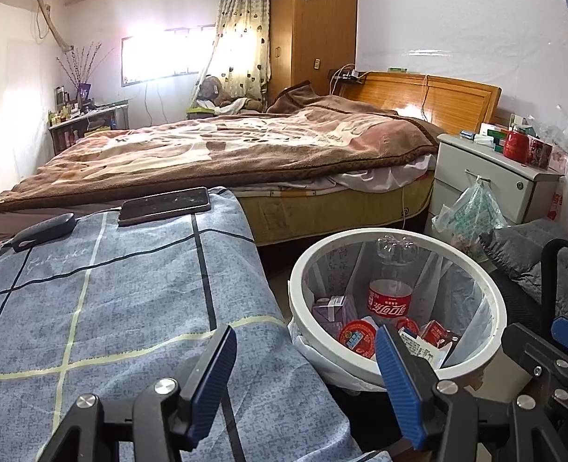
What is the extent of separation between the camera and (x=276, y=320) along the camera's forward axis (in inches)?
9.86

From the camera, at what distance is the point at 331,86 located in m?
2.037

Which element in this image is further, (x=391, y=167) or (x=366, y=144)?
(x=366, y=144)

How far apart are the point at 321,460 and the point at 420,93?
170.1 centimetres

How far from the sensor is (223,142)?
1126mm

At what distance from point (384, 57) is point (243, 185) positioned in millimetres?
1651

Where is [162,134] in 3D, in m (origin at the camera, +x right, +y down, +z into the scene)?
(-0.711, -0.572, 1.509)

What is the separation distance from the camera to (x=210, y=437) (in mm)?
148

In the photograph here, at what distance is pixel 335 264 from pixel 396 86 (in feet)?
5.362

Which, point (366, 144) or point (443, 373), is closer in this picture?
point (443, 373)

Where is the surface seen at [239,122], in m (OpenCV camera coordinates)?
(-0.286, -0.692, 1.731)

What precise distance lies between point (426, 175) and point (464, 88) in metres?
0.604

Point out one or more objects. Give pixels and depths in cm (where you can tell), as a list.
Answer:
- wooden wardrobe (314, 23): 184.7 cm
- curtained window (164, 51)
- nightstand (491, 177): 68.9 cm
- bed (234, 154)
- blue checked cloth (76, 308): 25.4 cm

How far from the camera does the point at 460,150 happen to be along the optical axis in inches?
30.82

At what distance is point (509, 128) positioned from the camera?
0.896m

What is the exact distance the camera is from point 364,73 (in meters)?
1.833

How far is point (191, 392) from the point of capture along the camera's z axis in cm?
7.1

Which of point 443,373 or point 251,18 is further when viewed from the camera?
point 251,18
